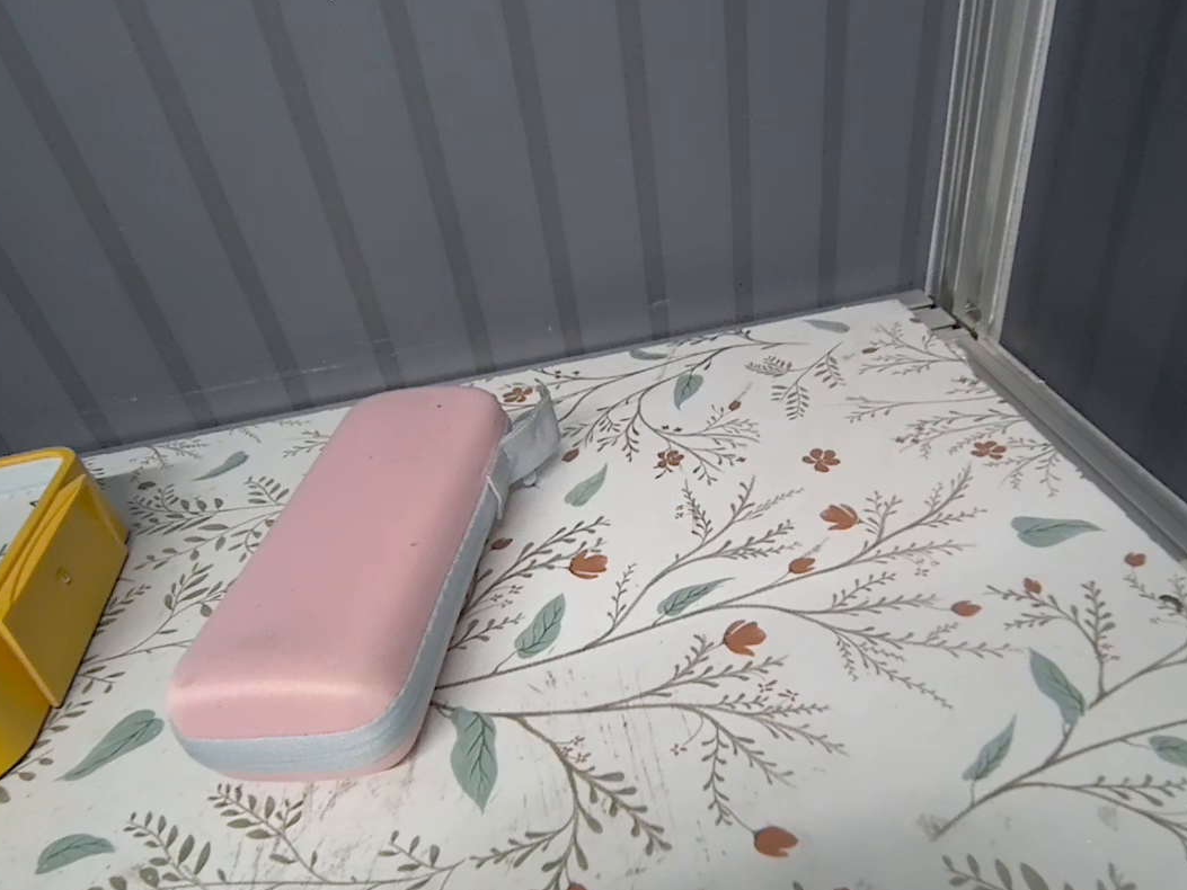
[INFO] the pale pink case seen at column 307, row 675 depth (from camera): 22.4 centimeters
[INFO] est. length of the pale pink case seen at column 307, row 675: 17.2 centimeters
